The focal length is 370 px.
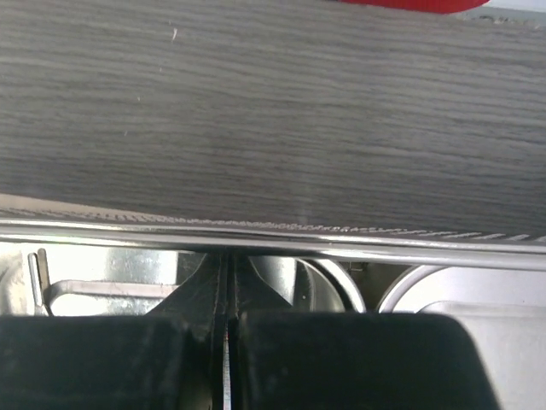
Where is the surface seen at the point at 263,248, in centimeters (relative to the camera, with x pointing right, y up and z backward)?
(-0.3, -1.1, -9.3)

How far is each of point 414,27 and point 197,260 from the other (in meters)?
0.132

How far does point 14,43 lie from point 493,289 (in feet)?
0.741

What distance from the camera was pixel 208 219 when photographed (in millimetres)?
159

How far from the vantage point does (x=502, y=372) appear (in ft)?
0.546

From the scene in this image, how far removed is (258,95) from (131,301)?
10.4cm

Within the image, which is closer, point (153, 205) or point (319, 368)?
point (319, 368)

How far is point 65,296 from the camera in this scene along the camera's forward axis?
150 millimetres

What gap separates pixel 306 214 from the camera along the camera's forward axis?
162 mm

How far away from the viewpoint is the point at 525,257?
9.6 cm

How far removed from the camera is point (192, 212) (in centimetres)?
15.9

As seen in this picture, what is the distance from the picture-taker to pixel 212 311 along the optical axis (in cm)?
8.0

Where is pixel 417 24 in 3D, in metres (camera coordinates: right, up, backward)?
(0.059, 0.074, -0.159)

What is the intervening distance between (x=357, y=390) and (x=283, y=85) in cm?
14.2

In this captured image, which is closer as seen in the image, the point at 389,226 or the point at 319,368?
the point at 319,368

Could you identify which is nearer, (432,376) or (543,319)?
(432,376)

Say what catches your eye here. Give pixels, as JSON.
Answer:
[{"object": "steel instrument", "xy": [226, 371]}, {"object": "red block", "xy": [416, 2]}]

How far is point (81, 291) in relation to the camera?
0.494 ft
